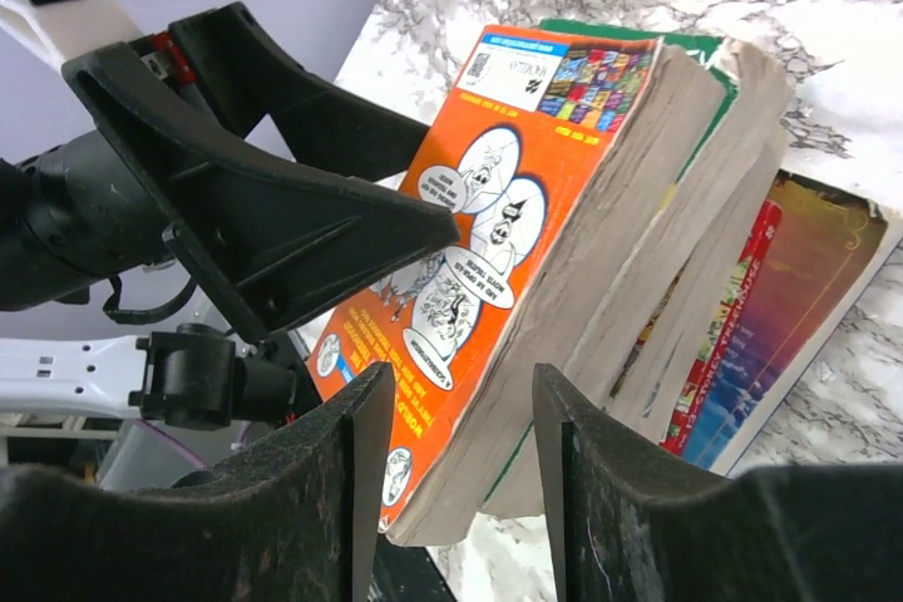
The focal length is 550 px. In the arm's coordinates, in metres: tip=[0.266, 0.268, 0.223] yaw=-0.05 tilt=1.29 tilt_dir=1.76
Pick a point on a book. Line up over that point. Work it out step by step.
Book: pixel (838, 235)
Going straight down, the gripper lands at: (680, 422)
Gap right in the image ≈ 0.083 m
Gap up in the image ≈ 0.081 m
Image right, in the arm's axes = (cos(yaw), sin(yaw)) = (cos(-0.05), sin(-0.05)) = (0.999, -0.050)
Image up, in the arm's axes = (-sin(yaw), cos(yaw)) = (0.050, 0.999)
Move = gap right × image right + gap up × image up = 0.083 × (0.999, -0.050) + 0.081 × (0.050, 0.999) = (0.087, 0.077) m
New position = tip + move = (0.266, 0.268) + (0.087, 0.077) = (0.353, 0.345) m
Length of the move = √(0.087² + 0.077²) = 0.116 m
Already lined up (within 0.02 m)? 0.116 ≥ 0.02, so no
